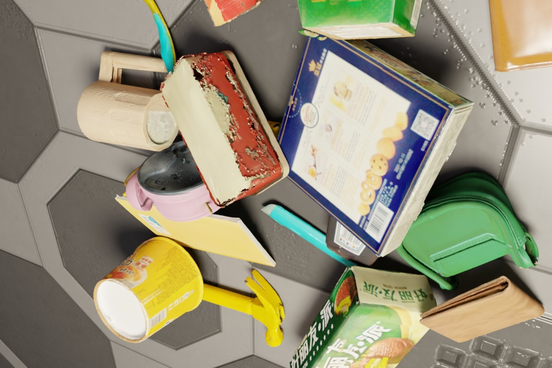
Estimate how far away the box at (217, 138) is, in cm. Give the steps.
Edges: (189, 55), (256, 194)
Real size ≈ 17.9 cm
Apparent size = √((256 - 189)² + (194 - 55)²) = 154 px
Focal length ≈ 490 px
Distance from the camera = focal length · real size / apparent size = 490 · 17.9 / 154 = 57.0 cm
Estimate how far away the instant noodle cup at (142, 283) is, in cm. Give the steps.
Edges: (100, 318), (194, 260)
Real size ≈ 16.9 cm
Apparent size = √((194 - 100)² + (318 - 260)²) = 110 px
Distance from the camera = focal length · real size / apparent size = 490 · 16.9 / 110 = 75.3 cm
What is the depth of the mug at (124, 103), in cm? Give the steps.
Edges: (76, 119), (174, 119)
Real size ≈ 13.0 cm
Apparent size = 174 - 76 = 98 px
Distance from the camera = focal length · real size / apparent size = 490 · 13.0 / 98 = 65.0 cm
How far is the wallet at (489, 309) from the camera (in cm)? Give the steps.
Edges: (427, 327), (527, 294)
Real size ≈ 12.3 cm
Apparent size = √((527 - 427)² + (327 - 294)²) = 105 px
Distance from the camera = focal length · real size / apparent size = 490 · 12.3 / 105 = 57.4 cm
